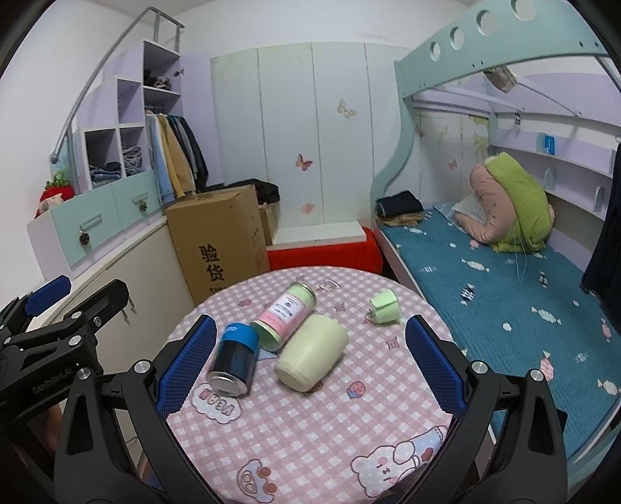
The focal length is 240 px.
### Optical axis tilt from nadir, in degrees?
65°

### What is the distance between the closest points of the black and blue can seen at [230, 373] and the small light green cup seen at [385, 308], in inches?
8.1 in

